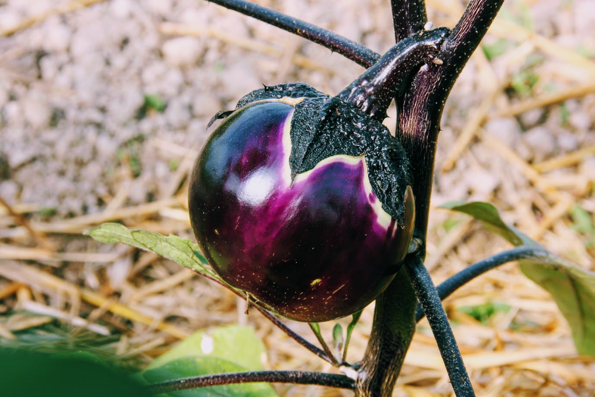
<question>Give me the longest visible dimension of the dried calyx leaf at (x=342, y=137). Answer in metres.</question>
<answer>0.065 metres</answer>
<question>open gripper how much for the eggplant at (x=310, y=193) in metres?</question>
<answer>0.083 metres</answer>
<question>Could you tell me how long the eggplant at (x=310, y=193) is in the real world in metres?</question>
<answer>0.117 metres</answer>
